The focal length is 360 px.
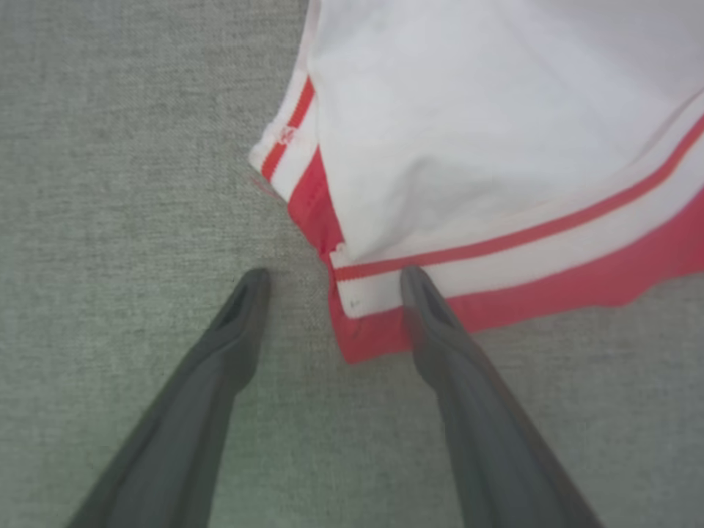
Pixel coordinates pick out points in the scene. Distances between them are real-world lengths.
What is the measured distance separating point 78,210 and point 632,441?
17.6 cm

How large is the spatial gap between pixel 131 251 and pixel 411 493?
0.348 ft

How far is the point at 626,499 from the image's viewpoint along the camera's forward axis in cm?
10.5

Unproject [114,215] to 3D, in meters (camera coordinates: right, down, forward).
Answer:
(-0.069, -0.014, 0.103)

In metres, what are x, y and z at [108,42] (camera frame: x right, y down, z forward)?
(-0.076, -0.069, 0.106)

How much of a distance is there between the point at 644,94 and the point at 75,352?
0.177 meters

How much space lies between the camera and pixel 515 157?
9.5cm

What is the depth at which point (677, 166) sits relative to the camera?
9.4 centimetres

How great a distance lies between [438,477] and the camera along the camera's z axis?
0.104m

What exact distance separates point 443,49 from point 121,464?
0.383ft

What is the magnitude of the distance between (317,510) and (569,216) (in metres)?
0.109

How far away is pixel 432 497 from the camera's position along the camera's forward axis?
104mm

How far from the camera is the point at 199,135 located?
0.103 metres

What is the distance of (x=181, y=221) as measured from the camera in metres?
0.102

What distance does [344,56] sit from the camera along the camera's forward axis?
3.87 inches

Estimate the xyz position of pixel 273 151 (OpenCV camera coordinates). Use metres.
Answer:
(-0.022, -0.032, 0.102)

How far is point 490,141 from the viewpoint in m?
0.095

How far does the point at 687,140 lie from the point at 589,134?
2.8 centimetres
